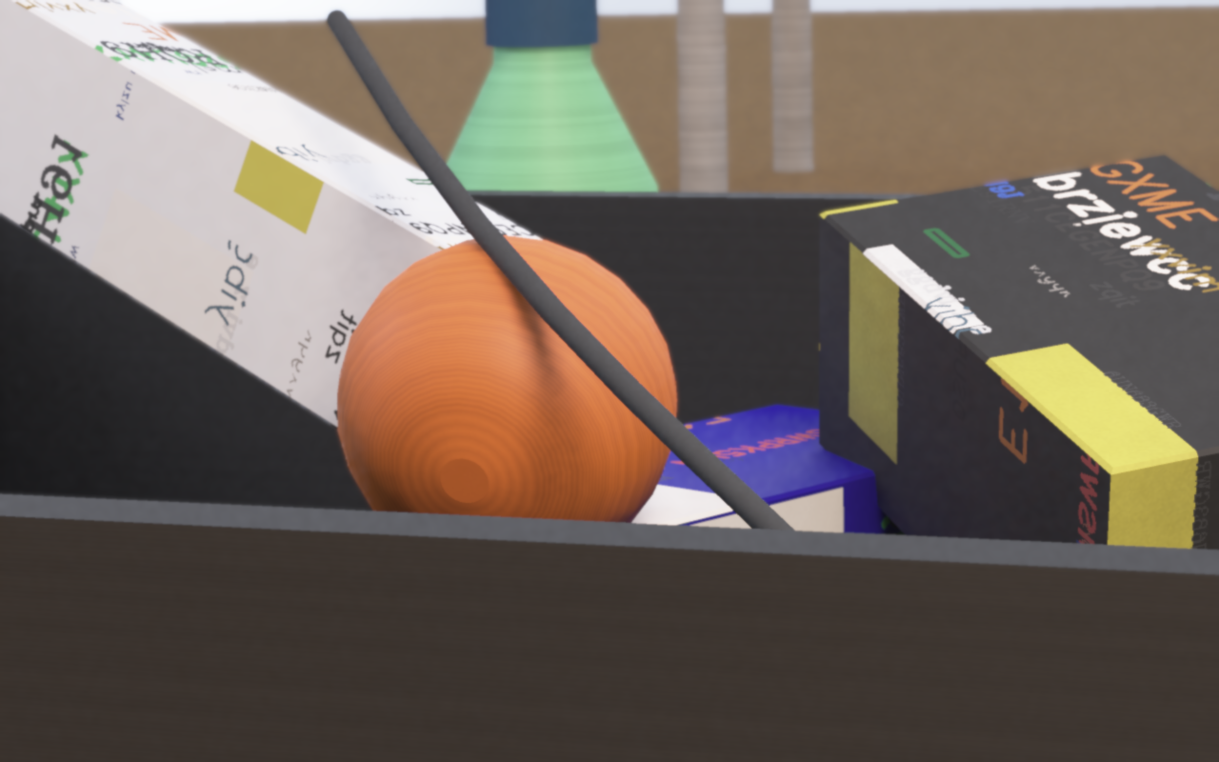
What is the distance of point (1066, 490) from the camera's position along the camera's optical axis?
51.5cm

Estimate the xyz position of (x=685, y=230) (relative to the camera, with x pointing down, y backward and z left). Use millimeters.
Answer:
(-37, -740, -19)

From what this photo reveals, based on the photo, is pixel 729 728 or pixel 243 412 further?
pixel 243 412

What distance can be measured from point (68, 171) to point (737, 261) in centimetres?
17.8

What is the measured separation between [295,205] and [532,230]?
0.16 metres

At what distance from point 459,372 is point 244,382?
0.28m

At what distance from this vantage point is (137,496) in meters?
0.80

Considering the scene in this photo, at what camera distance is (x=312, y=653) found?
0.36 meters

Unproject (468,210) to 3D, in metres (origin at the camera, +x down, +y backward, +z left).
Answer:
(-0.031, -0.537, 0.025)

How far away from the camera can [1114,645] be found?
1.066 ft

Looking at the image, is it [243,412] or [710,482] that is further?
[243,412]

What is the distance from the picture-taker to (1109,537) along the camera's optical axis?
50.3 cm

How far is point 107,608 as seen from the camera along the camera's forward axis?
1.193 ft

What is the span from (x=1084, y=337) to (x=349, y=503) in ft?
0.94

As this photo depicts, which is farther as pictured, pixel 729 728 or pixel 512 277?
pixel 512 277

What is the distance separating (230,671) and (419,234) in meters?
0.23

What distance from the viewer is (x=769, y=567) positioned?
0.34m

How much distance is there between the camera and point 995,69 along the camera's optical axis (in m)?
3.29

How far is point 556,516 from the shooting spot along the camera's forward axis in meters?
0.52

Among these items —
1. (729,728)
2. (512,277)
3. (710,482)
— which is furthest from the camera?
(512,277)

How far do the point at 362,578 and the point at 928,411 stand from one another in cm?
23.3

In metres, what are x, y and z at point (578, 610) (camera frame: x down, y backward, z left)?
(0.026, -0.344, 0.004)

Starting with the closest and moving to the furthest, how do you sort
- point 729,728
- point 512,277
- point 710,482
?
point 729,728 < point 710,482 < point 512,277
